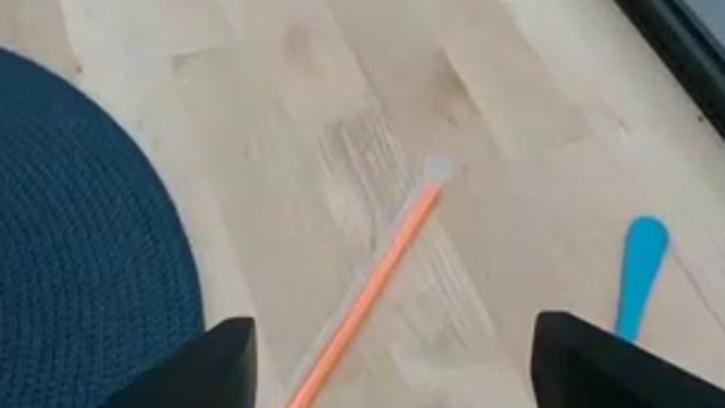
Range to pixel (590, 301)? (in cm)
Around 34.3 centimeters.

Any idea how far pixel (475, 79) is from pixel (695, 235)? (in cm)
It's about 13.2 centimeters.

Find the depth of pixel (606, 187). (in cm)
Looks like 37.8 centimeters.

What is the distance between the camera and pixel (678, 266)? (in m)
Its depth is about 0.357 meters.

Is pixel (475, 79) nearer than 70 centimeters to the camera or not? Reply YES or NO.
YES.

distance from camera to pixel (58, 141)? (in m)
0.361 meters from the camera.

